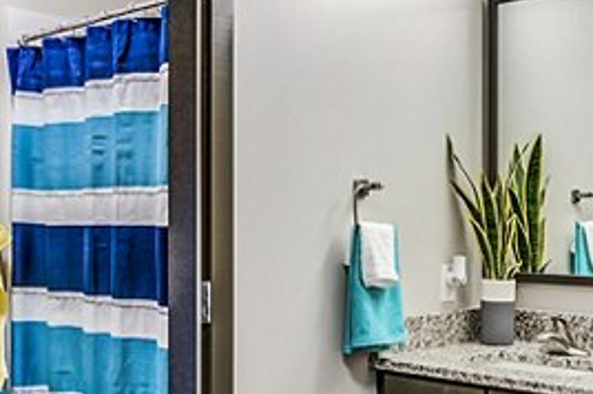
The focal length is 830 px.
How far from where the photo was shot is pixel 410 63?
2.59 m

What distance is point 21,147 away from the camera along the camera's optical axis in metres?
2.93

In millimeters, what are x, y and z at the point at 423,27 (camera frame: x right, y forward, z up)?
(412, 2638, 545)

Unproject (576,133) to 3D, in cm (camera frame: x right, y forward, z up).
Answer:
(92, 265, 21)

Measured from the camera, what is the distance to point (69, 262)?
8.84ft

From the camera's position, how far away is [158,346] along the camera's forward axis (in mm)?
2357

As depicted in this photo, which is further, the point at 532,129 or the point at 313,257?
the point at 532,129

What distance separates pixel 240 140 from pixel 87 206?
709 millimetres

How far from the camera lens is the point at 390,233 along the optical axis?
93.0 inches

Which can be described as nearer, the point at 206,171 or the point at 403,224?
the point at 206,171

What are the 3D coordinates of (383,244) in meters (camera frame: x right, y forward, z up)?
(0.25, 2.33, -0.14)

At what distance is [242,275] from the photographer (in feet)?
6.99

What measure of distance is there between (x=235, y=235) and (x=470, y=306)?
3.40ft

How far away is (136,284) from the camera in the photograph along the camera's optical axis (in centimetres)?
243

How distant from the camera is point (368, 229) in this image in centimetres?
233

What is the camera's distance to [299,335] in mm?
2260

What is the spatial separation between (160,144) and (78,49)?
562 millimetres

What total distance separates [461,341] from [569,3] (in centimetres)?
118

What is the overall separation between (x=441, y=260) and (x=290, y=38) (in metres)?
0.91

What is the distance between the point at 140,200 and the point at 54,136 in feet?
1.85

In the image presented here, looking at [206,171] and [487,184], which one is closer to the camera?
[206,171]
